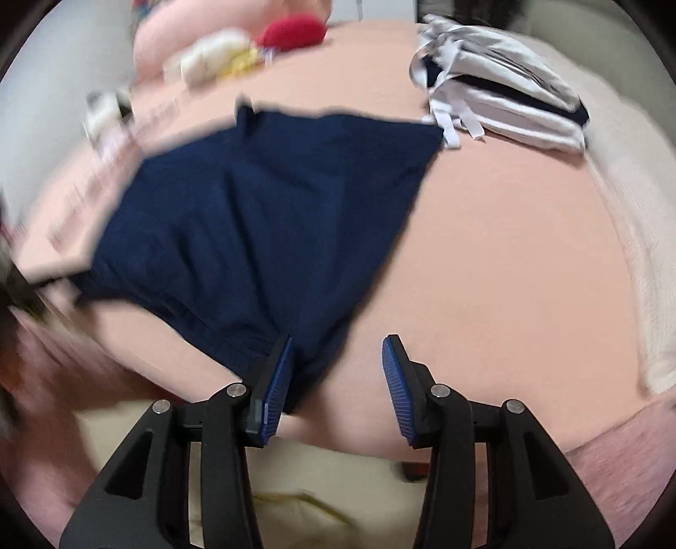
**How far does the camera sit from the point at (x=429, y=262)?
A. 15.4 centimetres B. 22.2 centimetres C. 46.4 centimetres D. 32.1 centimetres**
A. 15.4 centimetres

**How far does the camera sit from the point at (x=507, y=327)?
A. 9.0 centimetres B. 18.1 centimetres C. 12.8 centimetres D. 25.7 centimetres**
C. 12.8 centimetres

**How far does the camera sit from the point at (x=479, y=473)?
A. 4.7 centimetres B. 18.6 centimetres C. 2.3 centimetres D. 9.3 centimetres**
D. 9.3 centimetres

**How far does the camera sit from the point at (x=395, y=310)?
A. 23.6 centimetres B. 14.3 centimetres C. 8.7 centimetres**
B. 14.3 centimetres

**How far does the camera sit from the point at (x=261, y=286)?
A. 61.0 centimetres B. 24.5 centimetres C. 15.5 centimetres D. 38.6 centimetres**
C. 15.5 centimetres

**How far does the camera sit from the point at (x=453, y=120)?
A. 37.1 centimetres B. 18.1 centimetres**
B. 18.1 centimetres

